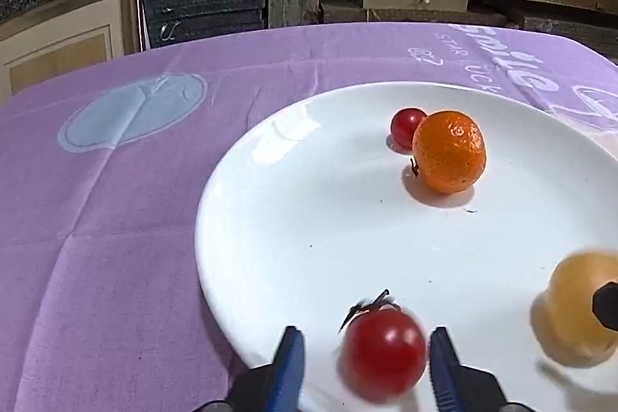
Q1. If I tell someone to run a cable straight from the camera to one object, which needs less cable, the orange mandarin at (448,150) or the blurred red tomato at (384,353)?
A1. the blurred red tomato

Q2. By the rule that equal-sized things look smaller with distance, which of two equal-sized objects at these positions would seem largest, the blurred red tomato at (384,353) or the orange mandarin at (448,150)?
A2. the blurred red tomato

